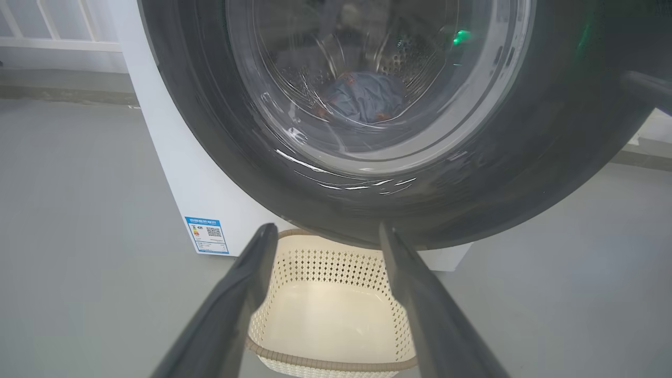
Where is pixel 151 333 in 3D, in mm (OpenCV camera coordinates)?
(-330, 268, 443)

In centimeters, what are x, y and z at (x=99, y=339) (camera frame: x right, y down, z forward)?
(-41.5, 27.3, 42.2)

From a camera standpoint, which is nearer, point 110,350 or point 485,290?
point 110,350

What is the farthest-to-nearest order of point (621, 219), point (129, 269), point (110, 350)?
point (621, 219)
point (129, 269)
point (110, 350)

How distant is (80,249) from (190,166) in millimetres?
410

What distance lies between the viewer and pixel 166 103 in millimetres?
338

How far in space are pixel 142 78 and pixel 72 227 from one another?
52.6 cm

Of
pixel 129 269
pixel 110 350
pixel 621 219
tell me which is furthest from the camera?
pixel 621 219

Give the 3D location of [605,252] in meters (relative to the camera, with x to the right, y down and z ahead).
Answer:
(0.740, 0.188, 0.667)

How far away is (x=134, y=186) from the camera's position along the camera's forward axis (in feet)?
2.275

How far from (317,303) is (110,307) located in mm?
397

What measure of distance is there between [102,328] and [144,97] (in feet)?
1.393

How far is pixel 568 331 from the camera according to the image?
19.23 inches

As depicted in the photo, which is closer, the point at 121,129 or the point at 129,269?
the point at 129,269

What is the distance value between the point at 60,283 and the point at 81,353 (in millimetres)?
175

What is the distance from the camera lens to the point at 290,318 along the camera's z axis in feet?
1.602

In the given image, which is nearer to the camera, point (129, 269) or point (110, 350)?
point (110, 350)

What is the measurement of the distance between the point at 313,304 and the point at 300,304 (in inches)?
1.08

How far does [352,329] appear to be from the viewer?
18.73 inches

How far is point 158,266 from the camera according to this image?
54.2cm

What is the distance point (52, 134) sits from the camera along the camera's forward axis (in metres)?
0.848

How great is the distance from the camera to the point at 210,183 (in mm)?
426

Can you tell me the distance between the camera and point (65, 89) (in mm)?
985
